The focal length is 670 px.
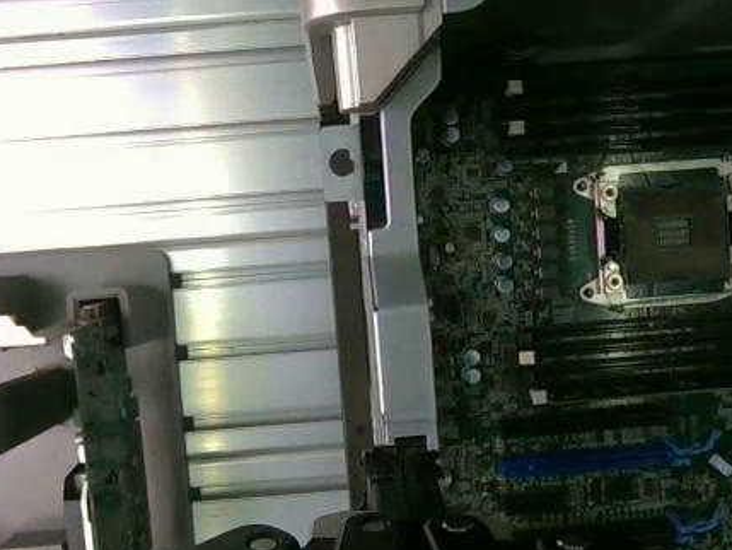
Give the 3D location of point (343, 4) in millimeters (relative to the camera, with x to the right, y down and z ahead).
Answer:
(-7, -81, 203)

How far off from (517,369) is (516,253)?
6.1cm

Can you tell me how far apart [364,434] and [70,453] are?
0.531 feet

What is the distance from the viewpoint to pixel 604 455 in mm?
355

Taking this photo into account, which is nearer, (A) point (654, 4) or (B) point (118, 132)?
(A) point (654, 4)

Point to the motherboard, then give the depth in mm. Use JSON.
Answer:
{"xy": [639, 357], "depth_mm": 354}

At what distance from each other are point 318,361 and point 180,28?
19.6 cm

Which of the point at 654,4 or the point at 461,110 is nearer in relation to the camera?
the point at 654,4

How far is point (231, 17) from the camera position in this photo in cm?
36.4

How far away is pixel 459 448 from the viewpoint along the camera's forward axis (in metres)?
0.35

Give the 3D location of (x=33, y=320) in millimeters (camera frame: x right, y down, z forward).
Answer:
(-181, 25, 362)

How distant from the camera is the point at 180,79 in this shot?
365 millimetres

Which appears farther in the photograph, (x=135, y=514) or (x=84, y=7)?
(x=84, y=7)

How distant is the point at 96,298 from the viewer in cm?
32.5

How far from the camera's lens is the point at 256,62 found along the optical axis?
365mm

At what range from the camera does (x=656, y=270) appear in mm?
353

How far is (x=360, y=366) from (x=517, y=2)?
196 mm

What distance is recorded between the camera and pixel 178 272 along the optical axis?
1.210ft
